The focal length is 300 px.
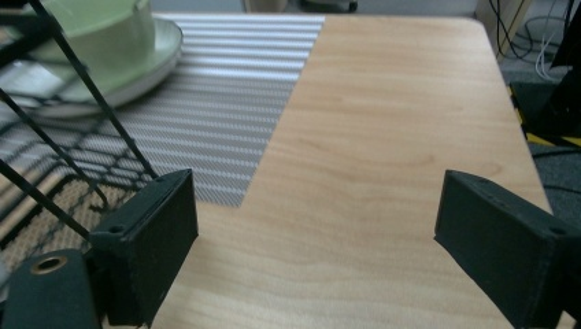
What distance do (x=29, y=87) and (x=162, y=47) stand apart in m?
0.141

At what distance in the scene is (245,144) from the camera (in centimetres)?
23.4

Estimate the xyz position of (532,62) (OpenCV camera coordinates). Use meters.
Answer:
(1.039, -0.435, 1.265)

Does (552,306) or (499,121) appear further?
(499,121)

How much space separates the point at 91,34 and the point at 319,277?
0.827 ft

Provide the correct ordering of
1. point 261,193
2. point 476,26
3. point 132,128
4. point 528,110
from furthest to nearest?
point 528,110
point 476,26
point 132,128
point 261,193

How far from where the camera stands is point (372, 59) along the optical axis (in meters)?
0.303

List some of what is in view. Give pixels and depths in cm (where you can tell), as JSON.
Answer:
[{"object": "wooden table", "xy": [382, 137], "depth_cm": 22.7}, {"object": "grey striped placemat", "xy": [226, 103], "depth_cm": 27.4}, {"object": "black wire basket", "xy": [62, 165]}]

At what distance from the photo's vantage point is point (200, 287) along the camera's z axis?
0.163 m

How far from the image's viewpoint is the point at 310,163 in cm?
21.6

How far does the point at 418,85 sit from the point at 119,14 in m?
0.313

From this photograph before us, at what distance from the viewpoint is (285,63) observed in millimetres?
312

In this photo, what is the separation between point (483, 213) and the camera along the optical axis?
0.252ft

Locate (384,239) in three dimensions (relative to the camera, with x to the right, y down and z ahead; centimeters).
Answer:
(5.5, 4.3, 17.2)

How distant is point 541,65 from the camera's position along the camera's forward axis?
1.244 metres

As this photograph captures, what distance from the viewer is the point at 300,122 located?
0.246m

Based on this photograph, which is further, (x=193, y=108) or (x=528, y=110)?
(x=528, y=110)
